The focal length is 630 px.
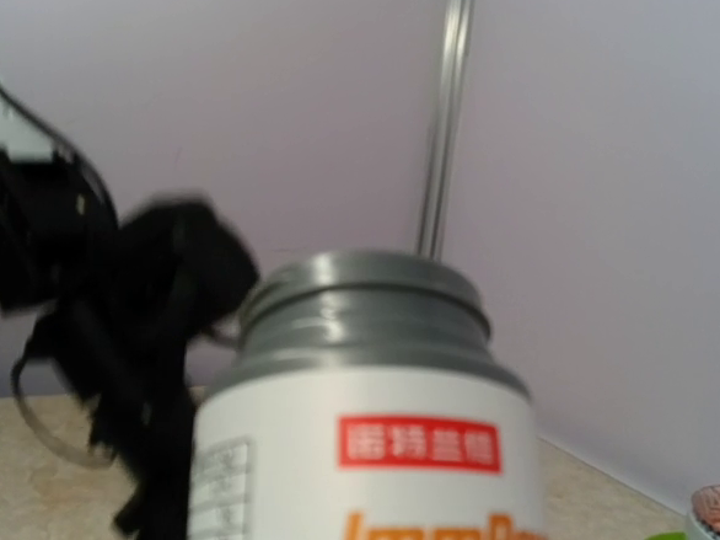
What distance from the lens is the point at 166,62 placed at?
0.744 meters

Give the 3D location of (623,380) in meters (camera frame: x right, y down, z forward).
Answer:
(0.315, 0.132, 0.711)

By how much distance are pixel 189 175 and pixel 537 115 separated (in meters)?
0.476

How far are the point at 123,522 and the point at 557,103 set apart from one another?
0.728m

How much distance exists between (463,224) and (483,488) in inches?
36.08

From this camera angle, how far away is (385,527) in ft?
0.203

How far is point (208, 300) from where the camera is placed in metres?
0.286

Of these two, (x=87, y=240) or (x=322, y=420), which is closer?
(x=322, y=420)

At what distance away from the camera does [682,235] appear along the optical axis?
0.648 meters

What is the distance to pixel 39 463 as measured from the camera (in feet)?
1.812

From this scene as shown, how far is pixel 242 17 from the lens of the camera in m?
0.782

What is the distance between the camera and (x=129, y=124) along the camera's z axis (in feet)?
2.420

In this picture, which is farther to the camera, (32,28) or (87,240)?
(32,28)

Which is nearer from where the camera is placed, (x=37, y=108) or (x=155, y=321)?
(x=155, y=321)

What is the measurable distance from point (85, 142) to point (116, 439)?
0.513 metres

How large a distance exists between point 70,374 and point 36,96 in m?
0.497

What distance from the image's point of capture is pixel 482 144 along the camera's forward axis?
0.929 m

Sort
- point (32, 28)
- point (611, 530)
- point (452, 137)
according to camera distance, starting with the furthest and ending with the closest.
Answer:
point (452, 137), point (32, 28), point (611, 530)

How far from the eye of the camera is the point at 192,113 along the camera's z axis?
30.59 inches

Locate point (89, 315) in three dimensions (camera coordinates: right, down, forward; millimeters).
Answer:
(-141, 24, 310)

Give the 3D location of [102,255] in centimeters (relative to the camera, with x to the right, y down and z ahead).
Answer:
(-13.1, -0.8, 30.6)

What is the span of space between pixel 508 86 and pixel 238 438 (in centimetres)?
88.8

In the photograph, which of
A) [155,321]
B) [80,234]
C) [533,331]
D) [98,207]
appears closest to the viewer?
[155,321]
